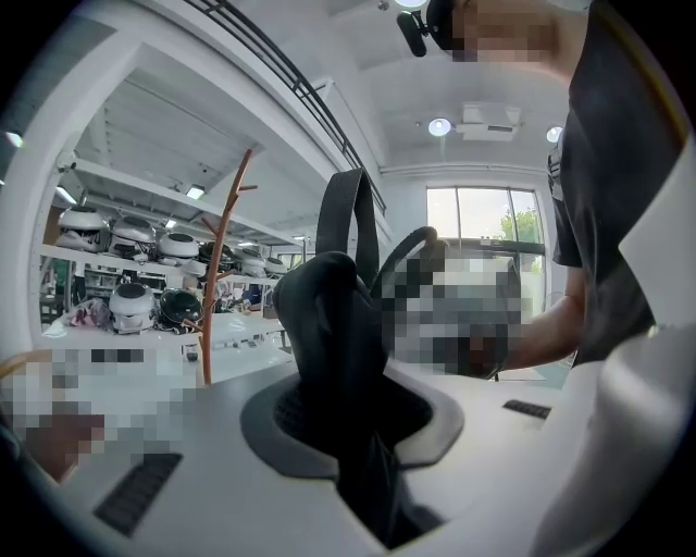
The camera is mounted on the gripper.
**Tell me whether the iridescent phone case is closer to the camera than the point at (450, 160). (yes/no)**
I can't find the iridescent phone case in this picture.

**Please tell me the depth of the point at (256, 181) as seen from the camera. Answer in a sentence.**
The camera is 2.28 meters from the point at (256, 181).

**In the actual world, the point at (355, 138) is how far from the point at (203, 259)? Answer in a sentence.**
It's about 4.52 meters.

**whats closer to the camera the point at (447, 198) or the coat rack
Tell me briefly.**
Closer: the coat rack

